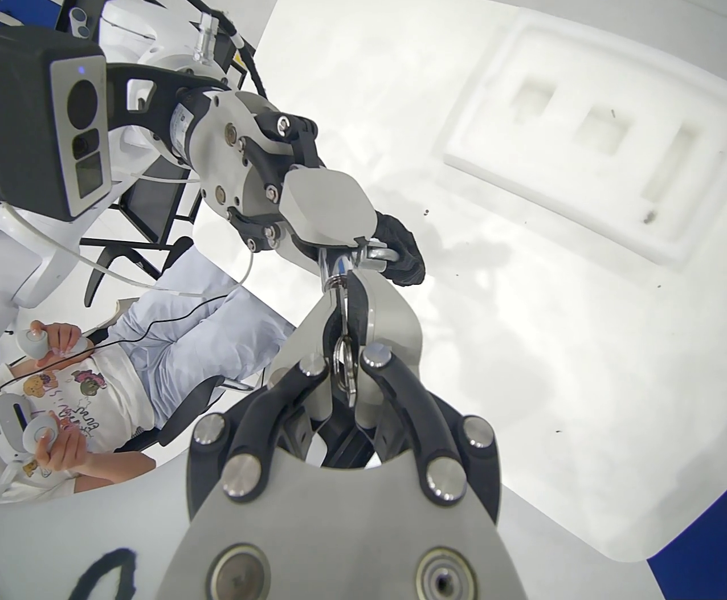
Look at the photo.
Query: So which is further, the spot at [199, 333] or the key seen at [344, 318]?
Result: spot at [199, 333]
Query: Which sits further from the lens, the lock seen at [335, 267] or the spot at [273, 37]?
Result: spot at [273, 37]
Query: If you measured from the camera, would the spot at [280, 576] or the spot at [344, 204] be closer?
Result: spot at [280, 576]
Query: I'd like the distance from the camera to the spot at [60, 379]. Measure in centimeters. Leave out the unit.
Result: 59.4
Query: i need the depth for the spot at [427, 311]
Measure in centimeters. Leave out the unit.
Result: 43.3
